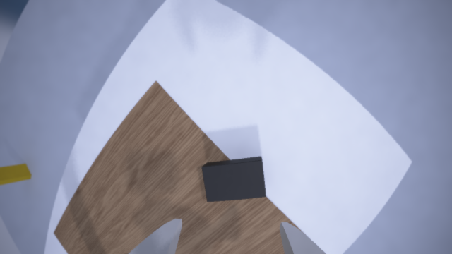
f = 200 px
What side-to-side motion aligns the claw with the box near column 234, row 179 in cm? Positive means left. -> -0.3
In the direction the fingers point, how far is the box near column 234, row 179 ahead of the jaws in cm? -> 10.1
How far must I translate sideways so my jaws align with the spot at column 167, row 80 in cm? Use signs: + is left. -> 10.0
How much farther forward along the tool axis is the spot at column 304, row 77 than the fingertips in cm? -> 15.7
